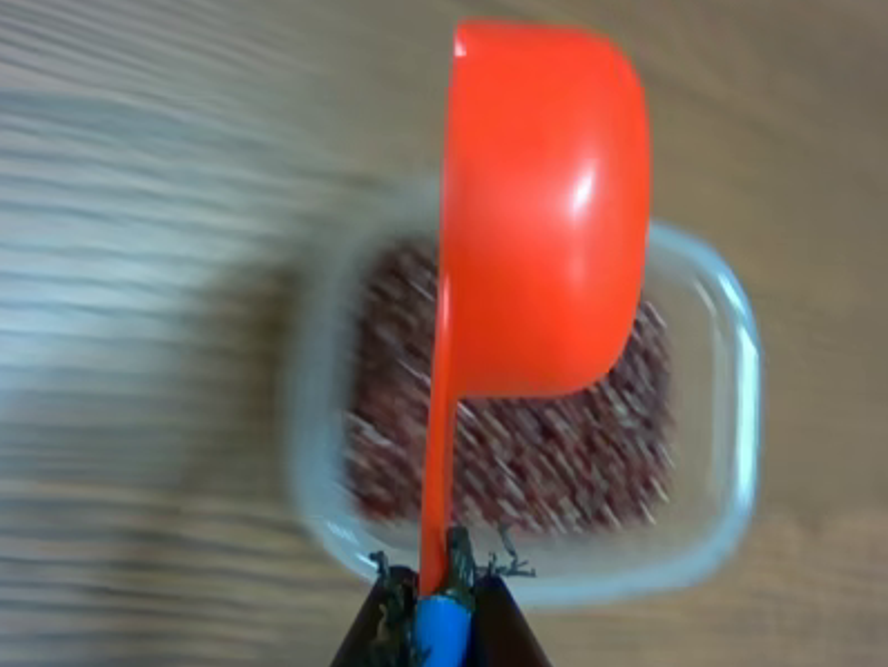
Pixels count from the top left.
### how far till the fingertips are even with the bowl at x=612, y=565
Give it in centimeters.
The bowl at x=612, y=565: 10.4 centimeters.

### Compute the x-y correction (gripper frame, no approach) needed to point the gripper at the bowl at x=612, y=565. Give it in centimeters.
The gripper should go 4.6 centimeters to the right and 8.5 centimeters down.

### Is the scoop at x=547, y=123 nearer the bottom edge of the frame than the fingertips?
No.

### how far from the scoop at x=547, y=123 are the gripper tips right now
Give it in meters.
I'd put it at 0.069 meters.

